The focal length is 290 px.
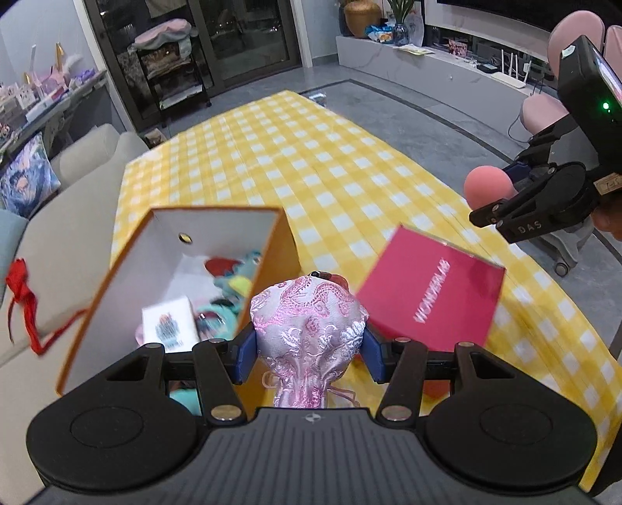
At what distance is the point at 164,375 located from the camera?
0.082m

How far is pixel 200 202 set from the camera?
0.527m

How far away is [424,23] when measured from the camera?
138.8 centimetres

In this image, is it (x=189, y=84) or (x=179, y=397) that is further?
(x=189, y=84)

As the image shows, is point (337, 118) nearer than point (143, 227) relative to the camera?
No

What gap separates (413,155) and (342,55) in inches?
63.17

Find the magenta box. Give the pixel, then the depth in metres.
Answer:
(432, 295), 0.220 metres

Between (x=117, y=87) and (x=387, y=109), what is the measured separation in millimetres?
2039

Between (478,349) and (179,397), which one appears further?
(179,397)

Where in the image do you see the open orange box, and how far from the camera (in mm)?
[130, 285], 332 mm

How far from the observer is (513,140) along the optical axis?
1.163m

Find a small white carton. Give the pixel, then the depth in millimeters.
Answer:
[169,323], 313 millimeters

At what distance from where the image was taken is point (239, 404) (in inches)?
2.43

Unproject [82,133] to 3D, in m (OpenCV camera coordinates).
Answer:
(-1.808, -0.991, 1.600)

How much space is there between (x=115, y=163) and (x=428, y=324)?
3.415 ft

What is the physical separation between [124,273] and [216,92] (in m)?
2.365

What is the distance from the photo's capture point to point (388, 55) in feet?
5.343

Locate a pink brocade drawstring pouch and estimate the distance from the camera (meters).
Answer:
[307, 322], 0.121 meters

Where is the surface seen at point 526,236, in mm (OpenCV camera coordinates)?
(145, -15, 157)

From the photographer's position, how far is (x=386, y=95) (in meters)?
1.615

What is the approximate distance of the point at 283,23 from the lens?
1.929 m
